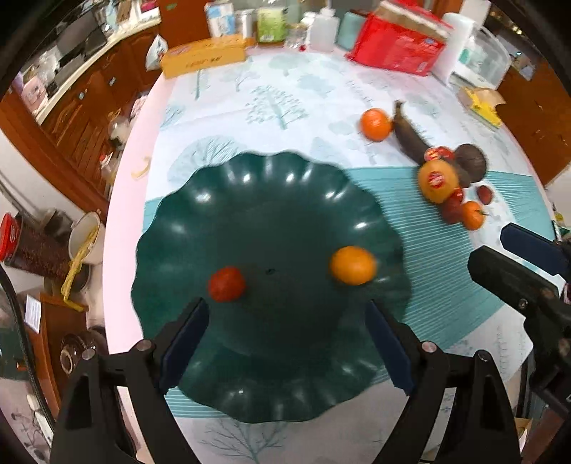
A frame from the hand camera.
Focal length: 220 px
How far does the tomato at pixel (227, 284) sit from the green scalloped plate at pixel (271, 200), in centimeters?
9.3 cm
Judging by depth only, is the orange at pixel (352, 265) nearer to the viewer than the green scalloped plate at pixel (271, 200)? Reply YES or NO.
YES
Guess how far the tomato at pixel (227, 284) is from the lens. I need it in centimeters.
15.6 cm
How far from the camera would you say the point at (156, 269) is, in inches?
6.6 in
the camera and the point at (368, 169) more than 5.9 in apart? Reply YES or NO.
YES
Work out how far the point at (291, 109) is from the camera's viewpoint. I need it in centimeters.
27.5 cm
